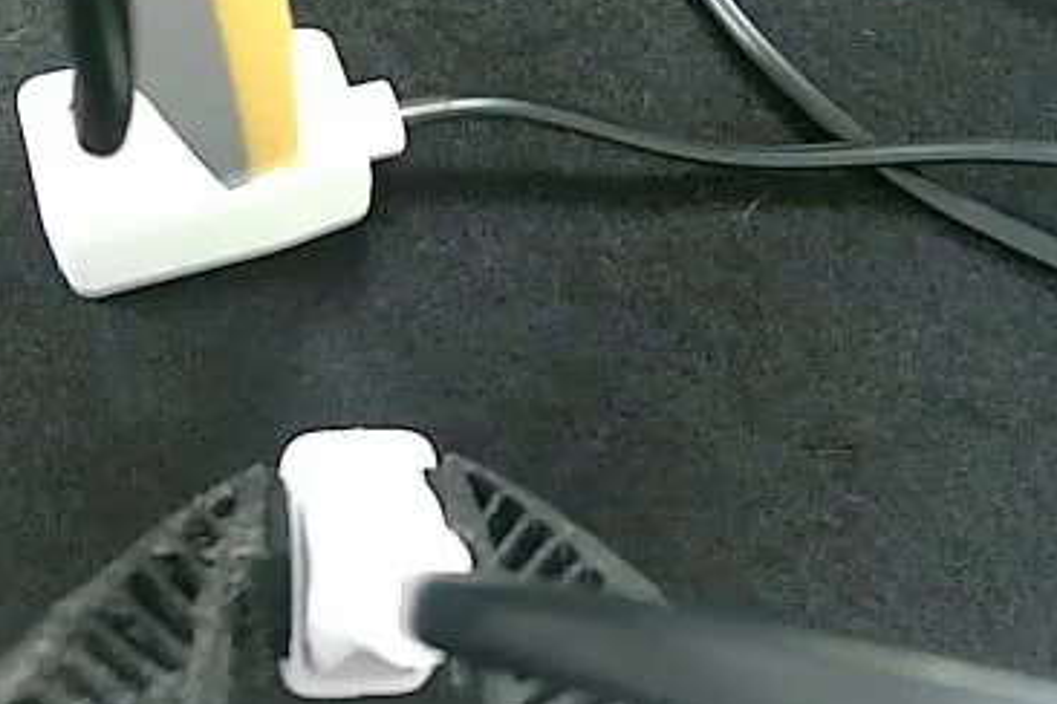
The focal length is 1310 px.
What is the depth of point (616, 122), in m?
0.224
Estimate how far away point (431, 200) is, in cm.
21.5
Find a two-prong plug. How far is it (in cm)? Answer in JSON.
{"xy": [348, 607], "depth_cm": 11.8}
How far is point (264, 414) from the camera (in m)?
0.199
